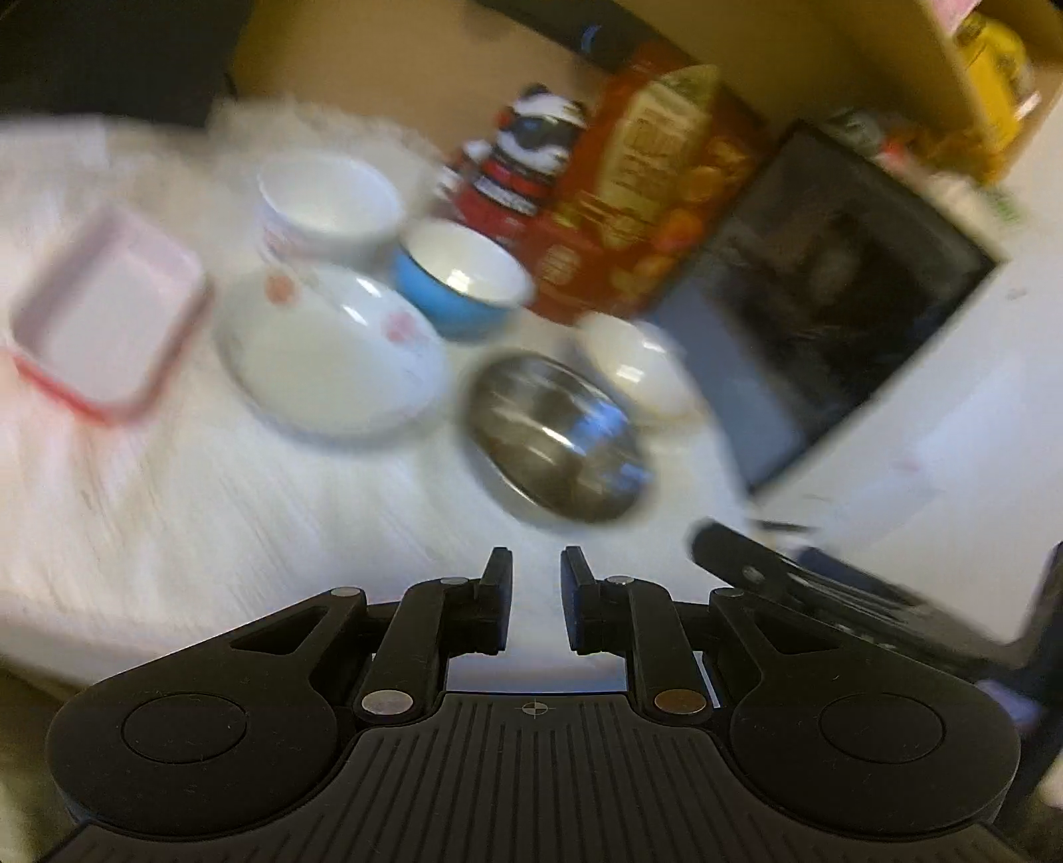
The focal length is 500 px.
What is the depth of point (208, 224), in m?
0.371
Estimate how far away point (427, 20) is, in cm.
41.8
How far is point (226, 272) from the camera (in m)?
0.367
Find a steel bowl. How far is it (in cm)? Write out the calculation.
Pixel: (555, 444)
Edge pixels: (476, 372), (637, 504)
Size in the image = √((637 − 476)² + (504 − 372)²) = 208 px
Actual size ≈ 16.7 cm
Depth = focal length × actual size / size in the image = 500 × 16.7 / 208 = 40.1 cm
